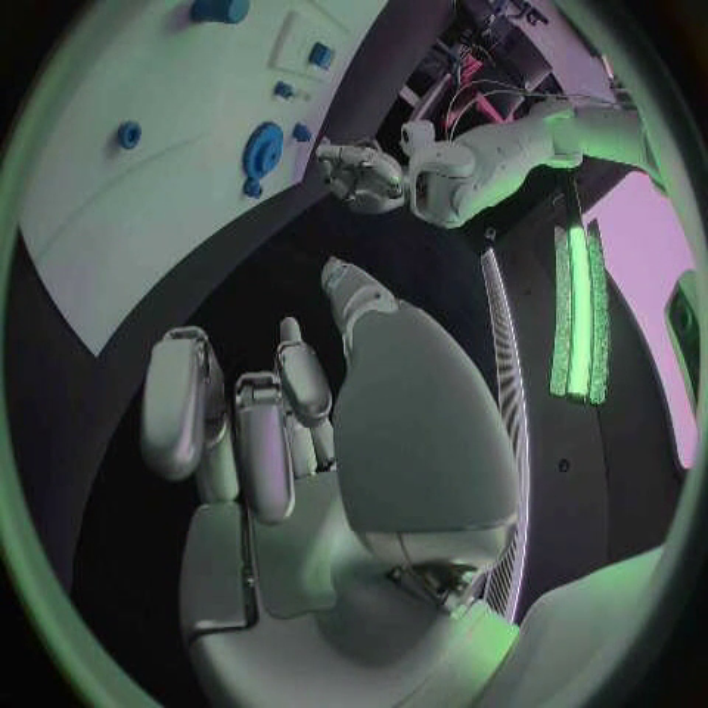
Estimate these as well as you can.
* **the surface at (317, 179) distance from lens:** 41 cm.
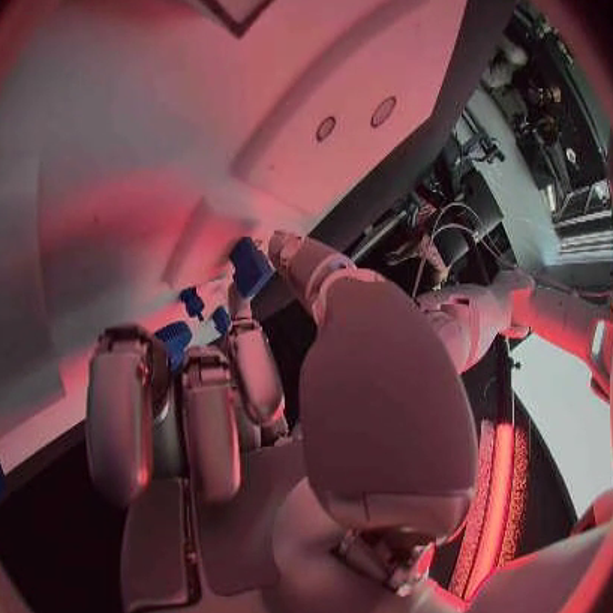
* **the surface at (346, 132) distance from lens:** 10 cm.
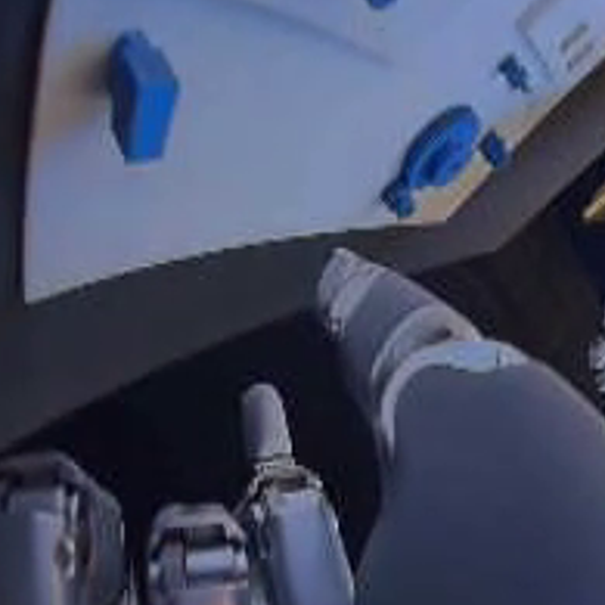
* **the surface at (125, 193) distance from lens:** 16 cm.
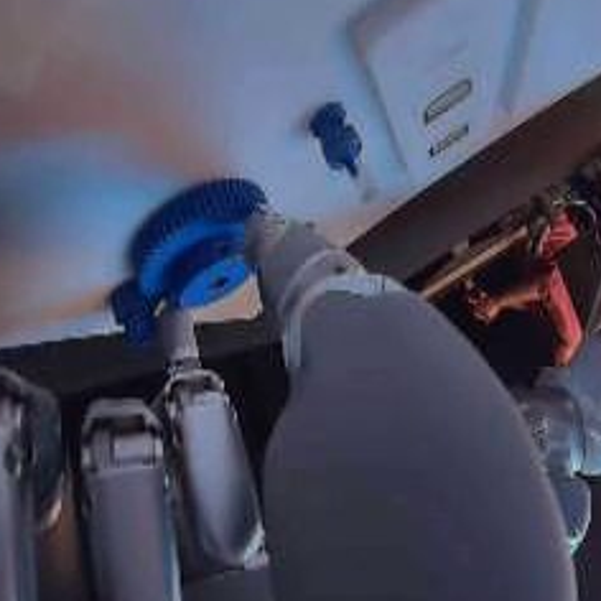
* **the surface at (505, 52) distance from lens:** 12 cm.
